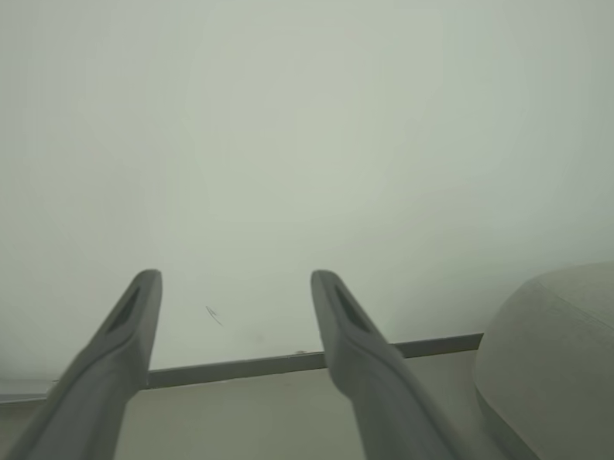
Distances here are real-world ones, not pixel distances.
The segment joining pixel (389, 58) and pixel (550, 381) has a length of 21.3 in.
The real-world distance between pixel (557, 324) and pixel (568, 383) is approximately 3.0 in.
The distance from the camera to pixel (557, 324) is 22.4 in.
